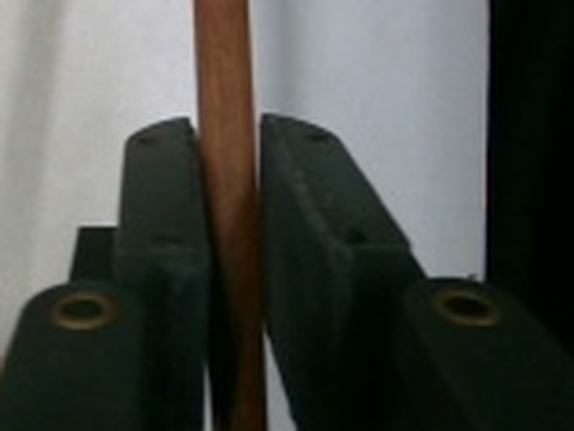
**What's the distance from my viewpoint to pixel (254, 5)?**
approx. 6.2 in

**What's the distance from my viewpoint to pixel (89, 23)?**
approx. 6.0 in

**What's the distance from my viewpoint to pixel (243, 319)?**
approx. 3.7 in

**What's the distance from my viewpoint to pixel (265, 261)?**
approx. 3.8 in

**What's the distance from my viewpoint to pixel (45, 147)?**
approx. 5.8 in

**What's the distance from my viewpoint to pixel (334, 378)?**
approx. 3.2 in

